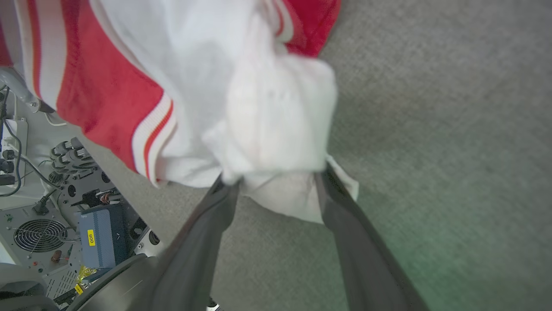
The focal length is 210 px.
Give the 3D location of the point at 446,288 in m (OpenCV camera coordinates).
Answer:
(0.074, 0.058, 0.086)

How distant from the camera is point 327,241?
99 millimetres

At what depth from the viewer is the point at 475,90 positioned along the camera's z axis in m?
0.069

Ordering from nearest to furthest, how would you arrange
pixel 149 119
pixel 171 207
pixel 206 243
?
pixel 206 243, pixel 149 119, pixel 171 207

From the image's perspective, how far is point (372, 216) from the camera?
0.089m

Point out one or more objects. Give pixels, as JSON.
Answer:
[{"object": "blue box", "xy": [101, 235]}]

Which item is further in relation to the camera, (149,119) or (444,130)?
(149,119)

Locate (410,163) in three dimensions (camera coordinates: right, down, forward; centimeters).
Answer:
(5.2, 0.4, 8.0)

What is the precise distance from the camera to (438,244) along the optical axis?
0.273ft

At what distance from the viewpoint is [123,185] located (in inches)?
5.46

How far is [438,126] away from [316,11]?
0.061 metres

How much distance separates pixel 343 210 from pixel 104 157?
0.504 feet

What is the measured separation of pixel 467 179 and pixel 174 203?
0.467 feet

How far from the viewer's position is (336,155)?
8.8 cm

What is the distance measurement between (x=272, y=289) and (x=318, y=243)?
4.2 centimetres

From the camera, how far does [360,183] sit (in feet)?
0.286

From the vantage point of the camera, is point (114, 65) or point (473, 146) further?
point (114, 65)

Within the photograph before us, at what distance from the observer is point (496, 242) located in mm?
77
